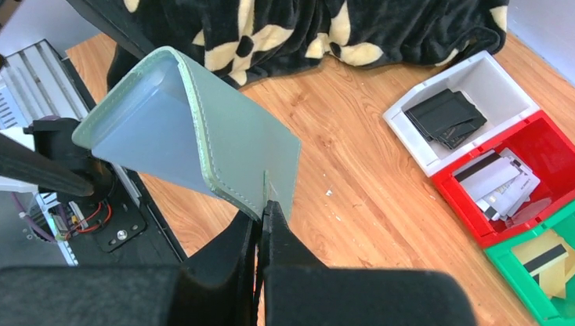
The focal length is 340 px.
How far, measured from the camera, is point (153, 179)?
0.512 meters

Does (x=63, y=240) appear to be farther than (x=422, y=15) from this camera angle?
No

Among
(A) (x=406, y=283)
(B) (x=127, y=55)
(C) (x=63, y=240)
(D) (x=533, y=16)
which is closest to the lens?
(A) (x=406, y=283)

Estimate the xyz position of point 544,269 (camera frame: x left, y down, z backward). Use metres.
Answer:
(-0.361, 0.149, -0.480)

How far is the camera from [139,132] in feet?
0.534

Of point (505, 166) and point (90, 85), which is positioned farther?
point (90, 85)

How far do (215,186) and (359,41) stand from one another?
506 millimetres

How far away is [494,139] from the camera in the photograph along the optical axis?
475 millimetres

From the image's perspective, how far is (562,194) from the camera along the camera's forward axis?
47.5 cm

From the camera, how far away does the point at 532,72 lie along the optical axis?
0.617 metres

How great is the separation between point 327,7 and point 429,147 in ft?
0.843

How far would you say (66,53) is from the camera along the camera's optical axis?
0.585 metres

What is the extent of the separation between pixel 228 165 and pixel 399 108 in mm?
454

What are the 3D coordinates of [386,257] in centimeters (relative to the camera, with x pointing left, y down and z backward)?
(-14.2, 13.6, -48.7)

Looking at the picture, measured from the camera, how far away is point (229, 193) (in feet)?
0.358

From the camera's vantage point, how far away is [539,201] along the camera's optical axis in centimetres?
48.5

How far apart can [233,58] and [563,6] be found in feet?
1.822

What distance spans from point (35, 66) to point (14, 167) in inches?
21.91

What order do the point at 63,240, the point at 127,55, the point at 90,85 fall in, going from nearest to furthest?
the point at 63,240 < the point at 127,55 < the point at 90,85

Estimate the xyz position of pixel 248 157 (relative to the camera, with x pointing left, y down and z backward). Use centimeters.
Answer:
(1.6, -0.2, -13.5)

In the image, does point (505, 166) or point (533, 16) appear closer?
point (505, 166)

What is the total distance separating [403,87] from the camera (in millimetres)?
591

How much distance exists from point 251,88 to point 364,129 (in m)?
0.203
